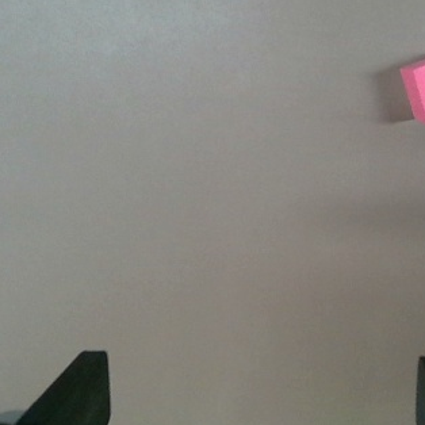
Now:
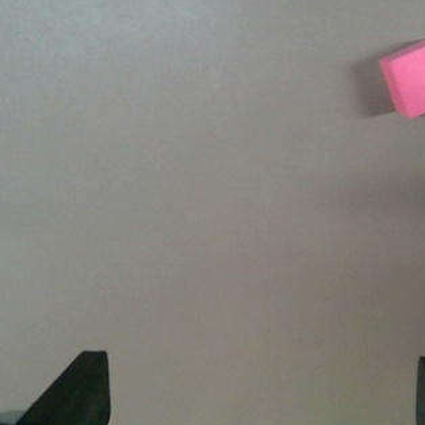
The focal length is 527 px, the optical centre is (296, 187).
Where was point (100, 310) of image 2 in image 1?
[117, 302]
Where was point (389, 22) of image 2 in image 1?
[411, 33]
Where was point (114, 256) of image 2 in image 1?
[134, 249]
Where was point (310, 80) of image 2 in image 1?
[333, 86]
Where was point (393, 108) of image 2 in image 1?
[412, 116]
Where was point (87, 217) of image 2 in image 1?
[110, 210]
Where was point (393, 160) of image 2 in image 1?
[409, 166]
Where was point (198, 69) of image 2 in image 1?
[226, 71]
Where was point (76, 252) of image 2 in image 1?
[97, 244]
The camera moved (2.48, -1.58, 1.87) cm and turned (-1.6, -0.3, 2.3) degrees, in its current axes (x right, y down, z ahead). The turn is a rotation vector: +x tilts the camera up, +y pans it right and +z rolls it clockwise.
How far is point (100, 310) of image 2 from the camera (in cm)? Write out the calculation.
In image 1: (117, 302)
Lens distortion: small
Without the rotation = (117, 302) rotated by (1.6, 0.3, -2.3) degrees = (126, 293)
Disparity in x = 126 - 100 = 26 px
Pixels from centre = 126 - 296 = -170 px
Depth = (focal length * move right - pixels from centre * move ahead) / disparity = (527 * 2.48 - (-170) * 1.87) / 26 = (1306.96 - (-317.9)) / 26 = 1624.86 / 26 = 62.5 cm
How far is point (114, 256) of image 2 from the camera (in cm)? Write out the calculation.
In image 1: (134, 249)
Lens distortion: small
Without the rotation = (134, 249) rotated by (1.6, 0.3, -2.3) degrees = (140, 240)
Disparity in x = 140 - 114 = 26 px
Pixels from centre = 140 - 296 = -156 px
Depth = (focal length * move right - pixels from centre * move ahead) / disparity = (527 * 2.48 - (-156) * 1.87) / 26 = (1306.96 - (-291.72)) / 26 = 1598.68 / 26 = 61.5 cm
